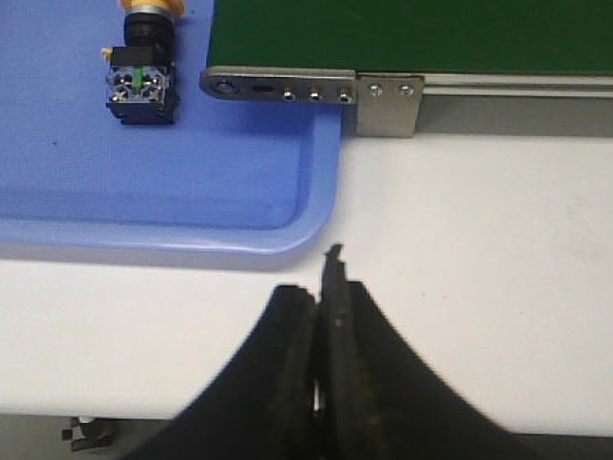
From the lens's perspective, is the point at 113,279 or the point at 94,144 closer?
the point at 113,279

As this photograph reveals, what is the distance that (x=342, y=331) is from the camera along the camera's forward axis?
3.83 inches

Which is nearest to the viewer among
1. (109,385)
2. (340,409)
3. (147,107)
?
(340,409)

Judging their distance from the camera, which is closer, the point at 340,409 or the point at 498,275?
the point at 340,409

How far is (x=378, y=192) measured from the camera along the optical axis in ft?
1.24

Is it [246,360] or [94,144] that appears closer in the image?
[246,360]

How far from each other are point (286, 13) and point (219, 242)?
0.12 m

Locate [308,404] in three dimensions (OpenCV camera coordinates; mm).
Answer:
(0, 24, 97)

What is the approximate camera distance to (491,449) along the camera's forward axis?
68mm

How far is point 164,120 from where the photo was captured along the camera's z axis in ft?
1.28

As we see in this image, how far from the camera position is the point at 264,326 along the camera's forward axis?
103 millimetres

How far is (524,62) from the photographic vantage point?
1.066 feet

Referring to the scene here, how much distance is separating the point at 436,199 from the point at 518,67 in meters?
0.09

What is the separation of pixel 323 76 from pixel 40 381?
213 millimetres

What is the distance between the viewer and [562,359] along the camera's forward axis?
345mm

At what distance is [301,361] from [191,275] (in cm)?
28.1

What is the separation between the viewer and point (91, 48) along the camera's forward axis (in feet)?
1.37

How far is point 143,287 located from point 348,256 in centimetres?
11.2

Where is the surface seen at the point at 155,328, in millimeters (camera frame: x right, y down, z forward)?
(-79, 52, 362)

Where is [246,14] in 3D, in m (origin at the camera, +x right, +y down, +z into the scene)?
(-0.031, -0.113, 0.345)

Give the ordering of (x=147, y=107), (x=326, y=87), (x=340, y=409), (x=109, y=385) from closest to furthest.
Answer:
(x=340, y=409) < (x=326, y=87) < (x=109, y=385) < (x=147, y=107)

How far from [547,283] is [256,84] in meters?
0.18

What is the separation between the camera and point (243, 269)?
0.37 metres
